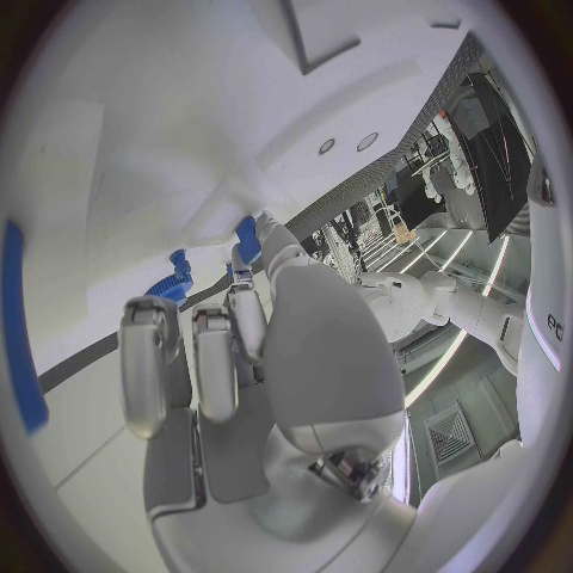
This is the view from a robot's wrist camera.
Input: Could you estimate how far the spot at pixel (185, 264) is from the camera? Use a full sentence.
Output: The range from the camera to the spot at pixel (185, 264) is 119 mm.
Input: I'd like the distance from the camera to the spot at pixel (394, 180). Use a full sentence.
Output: Looking through the camera, the spot at pixel (394, 180) is about 1514 mm away.
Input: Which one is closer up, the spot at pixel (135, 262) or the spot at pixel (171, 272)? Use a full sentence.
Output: Of the spot at pixel (135, 262) and the spot at pixel (171, 272), the lower depth value goes to the spot at pixel (135, 262).
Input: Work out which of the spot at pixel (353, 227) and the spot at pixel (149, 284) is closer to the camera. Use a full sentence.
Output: Comparing the spot at pixel (353, 227) and the spot at pixel (149, 284), the smaller distance from the camera belongs to the spot at pixel (149, 284).
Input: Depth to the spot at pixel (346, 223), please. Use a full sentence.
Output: The spot at pixel (346, 223) appears at a camera distance of 722 mm.
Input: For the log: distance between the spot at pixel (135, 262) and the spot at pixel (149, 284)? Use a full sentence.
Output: The direct distance between the spot at pixel (135, 262) and the spot at pixel (149, 284) works out to 53 mm.
